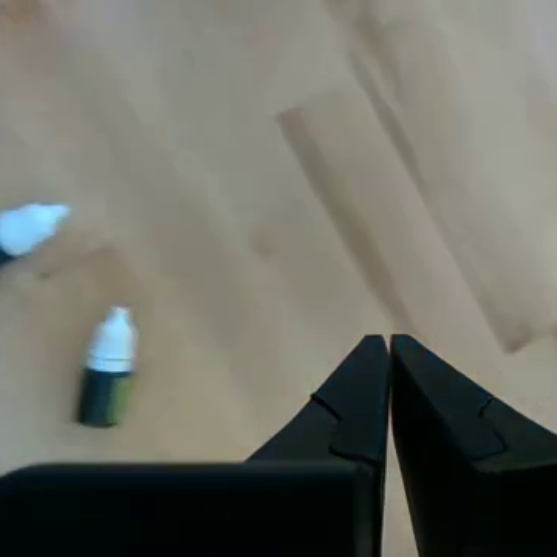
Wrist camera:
Prompt: Copying the photo's arrangement of the small bottle located at (107, 379) and the white cap located at (23, 225) onto a shelf, which side would the white cap located at (23, 225) occupy, left or right?
Response: left

Prompt: In image coordinates where y increases downward, which object has the smaller y value: the small bottle located at (107, 379) or the white cap located at (23, 225)?
Response: the white cap

Prompt: Dragging a cursor across the photo from the right edge to the left edge, which would it pass first, the small bottle located at (107, 379) or the white cap located at (23, 225)?
Response: the small bottle

